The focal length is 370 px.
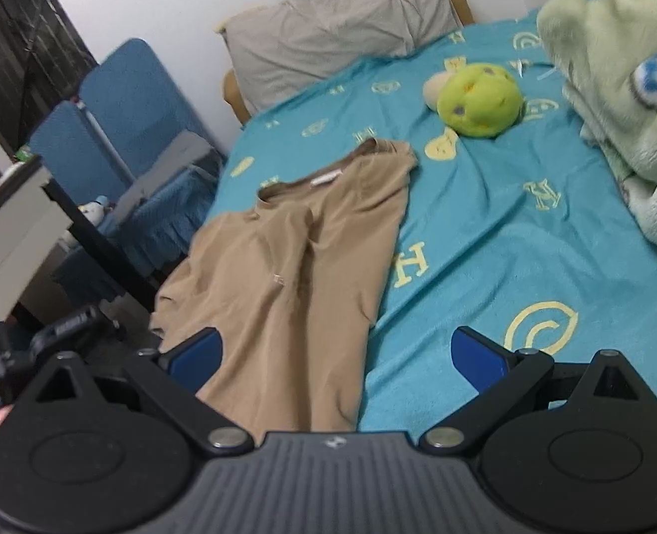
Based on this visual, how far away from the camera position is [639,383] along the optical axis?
62 millimetres

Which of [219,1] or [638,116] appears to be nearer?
[638,116]

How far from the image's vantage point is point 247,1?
982 millimetres

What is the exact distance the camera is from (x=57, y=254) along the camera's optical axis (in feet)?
4.831

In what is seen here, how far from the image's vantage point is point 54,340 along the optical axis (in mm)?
270

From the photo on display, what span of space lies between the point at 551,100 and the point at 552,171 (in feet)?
0.575

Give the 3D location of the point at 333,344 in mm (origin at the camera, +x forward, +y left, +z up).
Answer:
(327, -5, -69)

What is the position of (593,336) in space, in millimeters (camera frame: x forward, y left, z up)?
(228, -201, -57)

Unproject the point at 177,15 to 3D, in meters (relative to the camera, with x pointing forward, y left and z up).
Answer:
(1.003, 0.539, 0.870)

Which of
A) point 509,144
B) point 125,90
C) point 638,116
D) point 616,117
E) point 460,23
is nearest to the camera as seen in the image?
point 638,116

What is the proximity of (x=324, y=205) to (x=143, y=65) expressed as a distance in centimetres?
112.9

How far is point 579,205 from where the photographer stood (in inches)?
12.94

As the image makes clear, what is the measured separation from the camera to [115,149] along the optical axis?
1.273 meters

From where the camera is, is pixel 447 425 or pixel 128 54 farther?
pixel 128 54

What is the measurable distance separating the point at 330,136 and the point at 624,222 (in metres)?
0.560

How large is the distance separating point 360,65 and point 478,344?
983 millimetres

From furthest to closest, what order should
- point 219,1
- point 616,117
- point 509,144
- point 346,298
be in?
point 219,1
point 509,144
point 346,298
point 616,117

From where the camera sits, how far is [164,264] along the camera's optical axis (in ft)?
3.880

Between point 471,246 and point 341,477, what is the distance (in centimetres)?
33.3

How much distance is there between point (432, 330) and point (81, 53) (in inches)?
64.52

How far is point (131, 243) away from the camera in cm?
110.0

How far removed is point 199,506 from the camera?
42mm

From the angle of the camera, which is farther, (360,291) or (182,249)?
(182,249)
